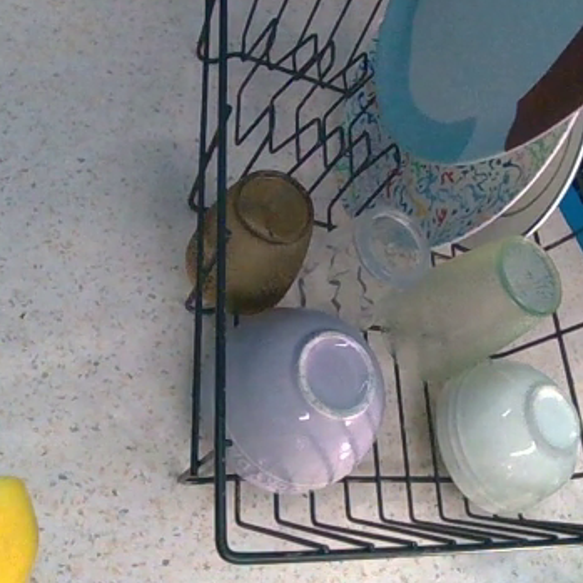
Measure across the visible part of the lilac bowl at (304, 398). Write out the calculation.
Actual size ≈ 10.4 cm
Edges: (304, 309), (304, 491)
Size in the image = 491 − 309 = 182 px
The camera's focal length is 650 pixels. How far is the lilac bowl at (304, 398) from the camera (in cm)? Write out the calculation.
Distance = focal length × actual size ÷ size in the image = 650 × 10.4 ÷ 182 = 37.1 cm
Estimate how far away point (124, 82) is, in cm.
48.2
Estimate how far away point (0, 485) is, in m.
0.087
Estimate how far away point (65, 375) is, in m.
0.375
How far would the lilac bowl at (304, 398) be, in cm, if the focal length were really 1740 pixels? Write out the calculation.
Distance = focal length × actual size ÷ size in the image = 1740 × 10.4 ÷ 182 = 99.4 cm
